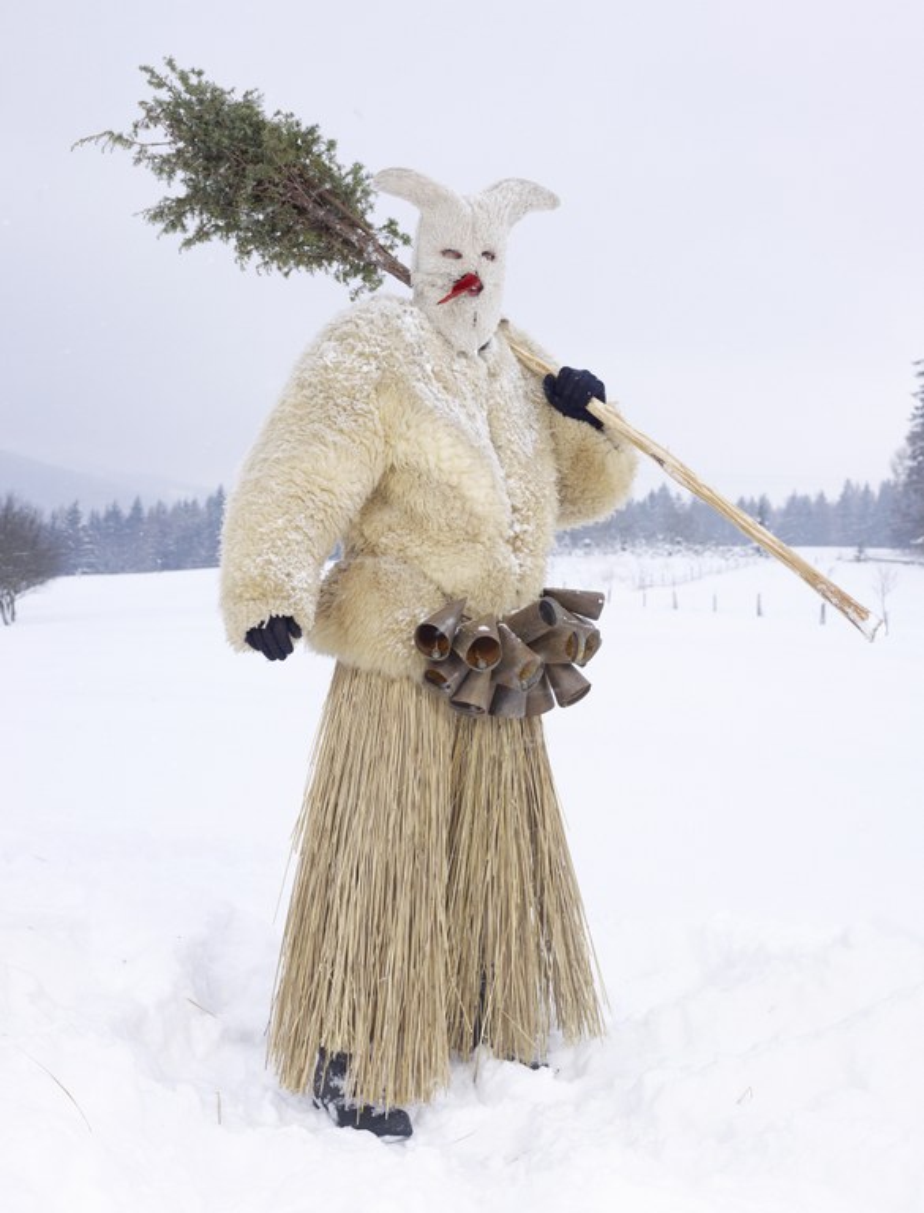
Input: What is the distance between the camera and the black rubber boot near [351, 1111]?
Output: roughly 2.34 metres
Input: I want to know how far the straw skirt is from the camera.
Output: roughly 2.39 metres
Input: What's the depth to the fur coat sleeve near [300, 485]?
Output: roughly 2.29 metres
